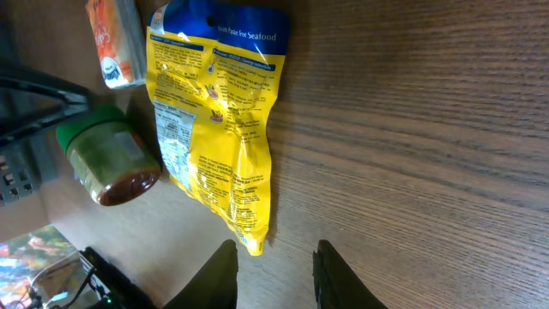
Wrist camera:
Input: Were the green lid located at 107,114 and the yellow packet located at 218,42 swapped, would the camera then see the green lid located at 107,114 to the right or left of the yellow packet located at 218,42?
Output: right
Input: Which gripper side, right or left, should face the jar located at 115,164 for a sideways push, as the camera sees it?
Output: left
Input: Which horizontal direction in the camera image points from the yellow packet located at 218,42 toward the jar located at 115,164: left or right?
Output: left
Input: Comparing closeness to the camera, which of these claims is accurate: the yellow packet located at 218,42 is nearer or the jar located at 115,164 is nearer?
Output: the yellow packet is nearer
